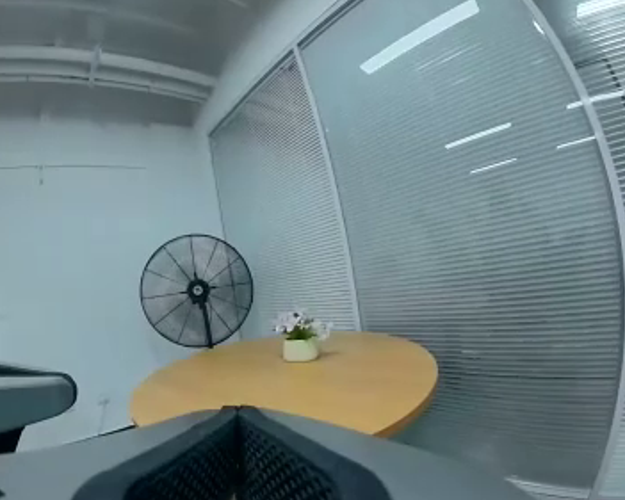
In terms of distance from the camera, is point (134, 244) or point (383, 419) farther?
point (134, 244)

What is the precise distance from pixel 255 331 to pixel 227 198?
1.074m

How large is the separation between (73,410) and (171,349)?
2.775 ft

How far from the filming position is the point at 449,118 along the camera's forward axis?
1028 millimetres

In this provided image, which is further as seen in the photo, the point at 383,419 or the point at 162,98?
the point at 162,98

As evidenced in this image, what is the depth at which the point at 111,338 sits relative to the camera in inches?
56.71

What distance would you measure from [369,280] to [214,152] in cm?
168.8

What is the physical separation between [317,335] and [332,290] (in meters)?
0.534

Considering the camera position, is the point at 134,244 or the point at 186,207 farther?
the point at 186,207

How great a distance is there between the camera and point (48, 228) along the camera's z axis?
49.74 inches

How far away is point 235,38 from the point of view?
6.036ft

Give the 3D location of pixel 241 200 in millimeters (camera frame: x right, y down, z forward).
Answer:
(-516, -378, 1936)

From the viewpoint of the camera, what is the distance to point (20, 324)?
1.014 meters

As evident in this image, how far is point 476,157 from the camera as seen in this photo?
982mm

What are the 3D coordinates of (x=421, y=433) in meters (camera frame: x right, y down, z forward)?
(0.562, 0.846, 1.131)

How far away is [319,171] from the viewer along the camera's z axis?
146.1cm

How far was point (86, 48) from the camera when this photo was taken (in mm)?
1211

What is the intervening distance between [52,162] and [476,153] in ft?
8.212

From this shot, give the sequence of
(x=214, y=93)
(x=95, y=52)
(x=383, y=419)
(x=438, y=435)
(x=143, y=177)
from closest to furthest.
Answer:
(x=383, y=419) < (x=438, y=435) < (x=95, y=52) < (x=143, y=177) < (x=214, y=93)

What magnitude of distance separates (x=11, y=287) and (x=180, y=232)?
1322mm

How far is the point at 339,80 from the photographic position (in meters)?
1.334

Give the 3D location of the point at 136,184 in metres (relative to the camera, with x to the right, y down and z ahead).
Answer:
(-1.345, -0.553, 1.779)

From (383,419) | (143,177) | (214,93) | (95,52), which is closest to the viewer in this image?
(383,419)
